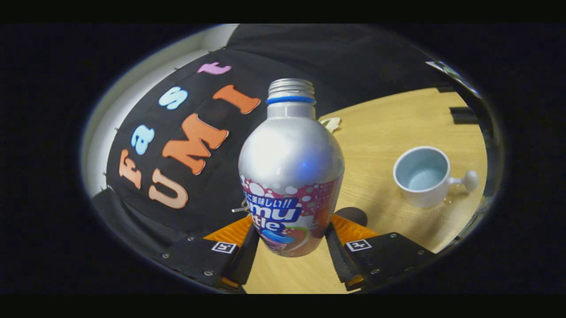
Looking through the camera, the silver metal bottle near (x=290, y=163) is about 7 cm away.
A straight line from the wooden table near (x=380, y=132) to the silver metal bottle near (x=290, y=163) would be 30 cm long.
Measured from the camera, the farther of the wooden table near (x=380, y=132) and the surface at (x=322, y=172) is the wooden table near (x=380, y=132).
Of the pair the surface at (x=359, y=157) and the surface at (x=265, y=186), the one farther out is the surface at (x=359, y=157).
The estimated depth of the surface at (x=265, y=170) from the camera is 7 cm.
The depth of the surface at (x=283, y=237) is 9 cm.
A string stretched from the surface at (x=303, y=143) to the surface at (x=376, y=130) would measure 30 cm.
